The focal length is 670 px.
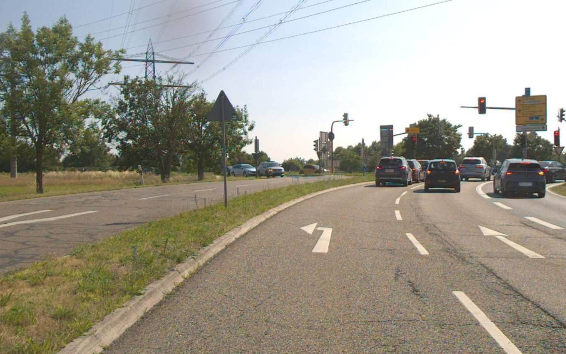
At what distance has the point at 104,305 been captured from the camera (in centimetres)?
630

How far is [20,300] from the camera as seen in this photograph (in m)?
6.20

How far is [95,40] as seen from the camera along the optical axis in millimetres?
29443

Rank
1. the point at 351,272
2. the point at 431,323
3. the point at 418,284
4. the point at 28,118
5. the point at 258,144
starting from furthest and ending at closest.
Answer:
1. the point at 258,144
2. the point at 28,118
3. the point at 351,272
4. the point at 418,284
5. the point at 431,323

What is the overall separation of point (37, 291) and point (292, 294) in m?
2.63

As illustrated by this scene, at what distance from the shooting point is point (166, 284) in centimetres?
756

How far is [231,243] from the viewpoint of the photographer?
11505 mm

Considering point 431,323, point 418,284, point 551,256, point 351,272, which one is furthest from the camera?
point 551,256

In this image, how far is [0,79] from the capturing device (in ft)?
91.0

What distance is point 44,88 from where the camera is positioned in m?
26.7

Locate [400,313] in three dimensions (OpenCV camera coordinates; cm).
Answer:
(115, 128, 659)

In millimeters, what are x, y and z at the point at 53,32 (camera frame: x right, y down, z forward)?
(-9820, -5892, 28918)

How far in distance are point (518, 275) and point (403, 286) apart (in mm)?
1745

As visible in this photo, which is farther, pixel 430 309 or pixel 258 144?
pixel 258 144

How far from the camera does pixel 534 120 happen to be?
53.9m

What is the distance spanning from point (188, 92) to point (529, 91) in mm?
29274

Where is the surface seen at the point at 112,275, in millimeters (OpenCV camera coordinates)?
(-1846, 1019, 7371)

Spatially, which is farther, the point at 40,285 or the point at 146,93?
the point at 146,93

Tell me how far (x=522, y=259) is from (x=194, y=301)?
542 cm

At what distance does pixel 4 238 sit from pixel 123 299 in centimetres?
681

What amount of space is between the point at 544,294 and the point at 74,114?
23.4m

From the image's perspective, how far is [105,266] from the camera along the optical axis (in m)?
7.83

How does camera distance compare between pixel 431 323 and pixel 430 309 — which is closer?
pixel 431 323
